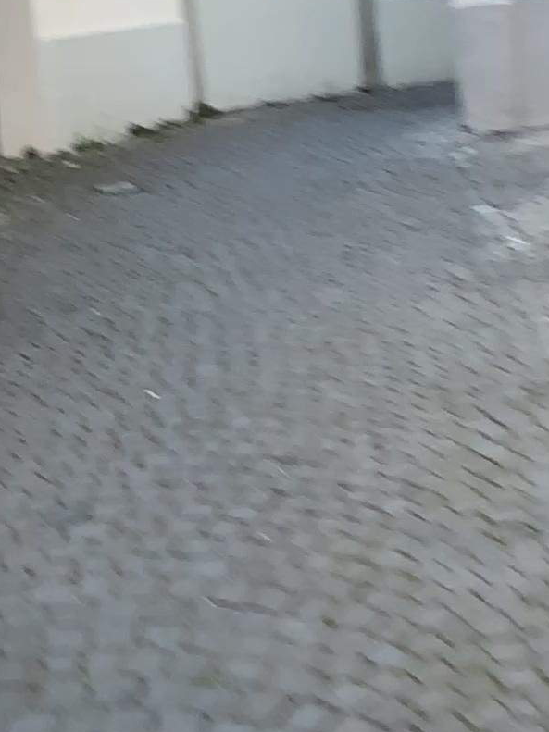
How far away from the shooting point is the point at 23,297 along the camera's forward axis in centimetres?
482

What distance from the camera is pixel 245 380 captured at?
12.5 feet

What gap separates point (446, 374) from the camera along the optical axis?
3.80 meters

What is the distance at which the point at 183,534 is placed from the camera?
2934 millimetres

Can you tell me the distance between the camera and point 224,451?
3.35 metres

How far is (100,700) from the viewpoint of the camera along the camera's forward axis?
2369 millimetres

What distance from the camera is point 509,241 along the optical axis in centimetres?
503
